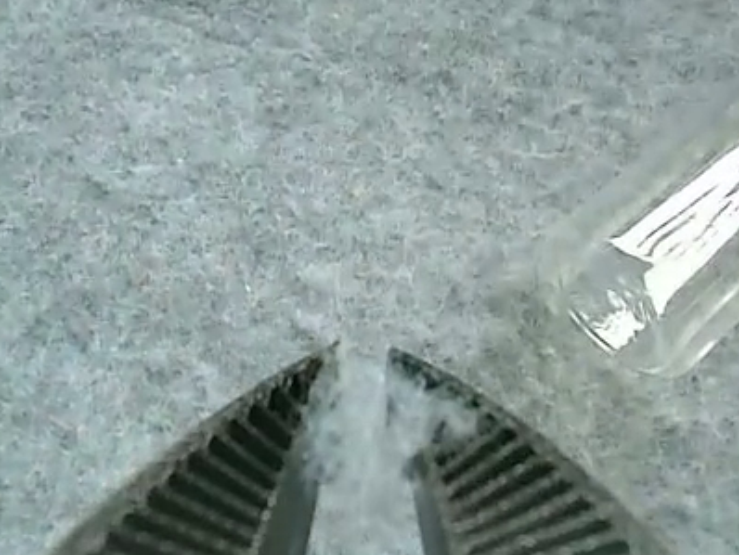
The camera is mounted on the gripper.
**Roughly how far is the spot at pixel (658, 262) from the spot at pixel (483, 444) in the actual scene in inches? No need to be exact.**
5

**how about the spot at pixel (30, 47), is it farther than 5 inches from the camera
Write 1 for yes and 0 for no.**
1

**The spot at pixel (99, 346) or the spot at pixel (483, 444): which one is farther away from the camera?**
spot at pixel (99, 346)

